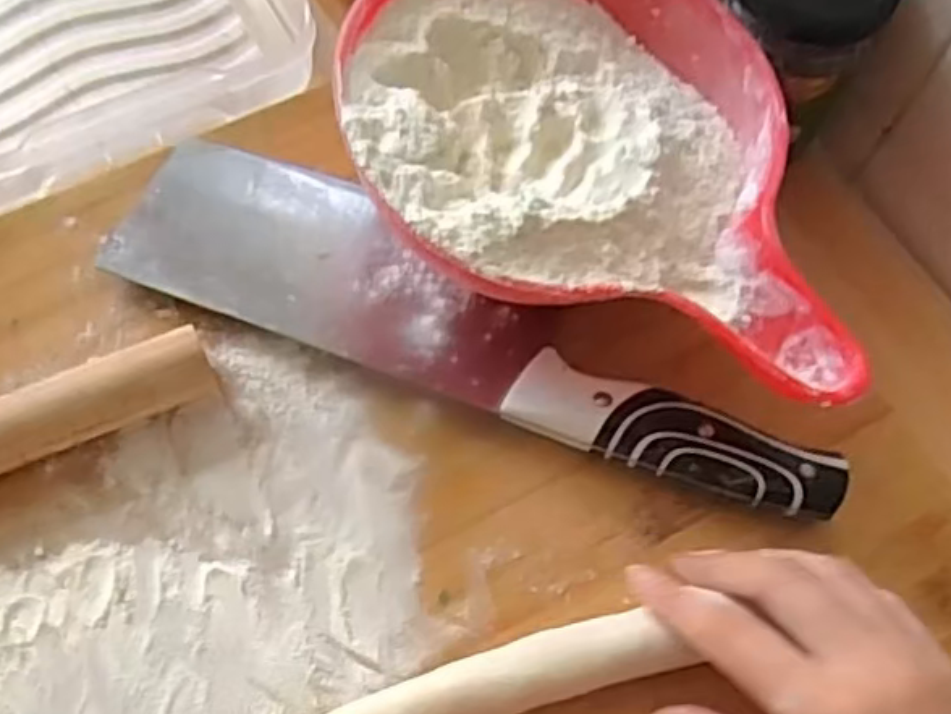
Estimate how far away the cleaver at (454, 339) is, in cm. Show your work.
Opposite edges: (138, 198), (850, 467)
Actual span: about 30.2 cm
Span in pixels = sqrt((850 - 138)^2 + (467 - 198)^2) = 761 px
Focal length: about 950 px
Distance = focal length * actual span / span in pixels = 950 * 30.2 / 761 = 37.7 cm
